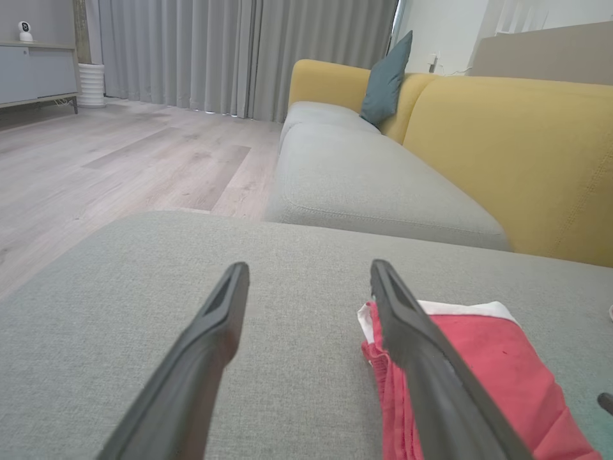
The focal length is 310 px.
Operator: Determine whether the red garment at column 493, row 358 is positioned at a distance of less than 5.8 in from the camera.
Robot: no
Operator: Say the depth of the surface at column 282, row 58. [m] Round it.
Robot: 3.37 m
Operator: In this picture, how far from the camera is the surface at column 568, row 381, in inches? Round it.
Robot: 10 in
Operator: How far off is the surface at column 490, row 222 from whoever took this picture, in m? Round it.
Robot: 0.74 m
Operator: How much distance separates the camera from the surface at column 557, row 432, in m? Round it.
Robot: 0.19 m
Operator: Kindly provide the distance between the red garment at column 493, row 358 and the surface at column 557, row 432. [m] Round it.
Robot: 0.06 m
